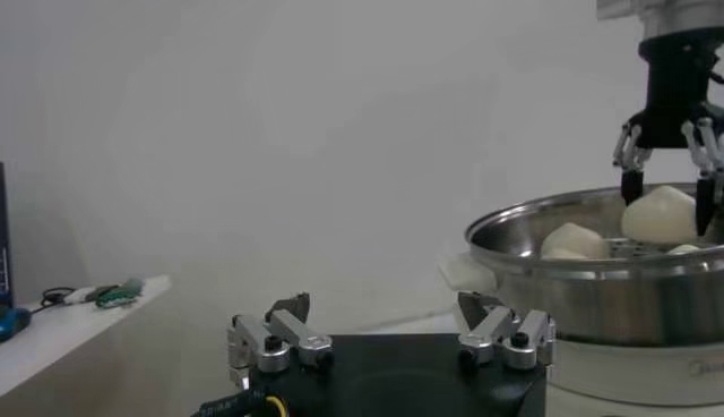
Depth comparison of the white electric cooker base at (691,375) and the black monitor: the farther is the black monitor.
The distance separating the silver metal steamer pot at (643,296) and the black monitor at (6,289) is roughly 33.5 in.
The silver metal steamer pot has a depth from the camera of 10.8 in.
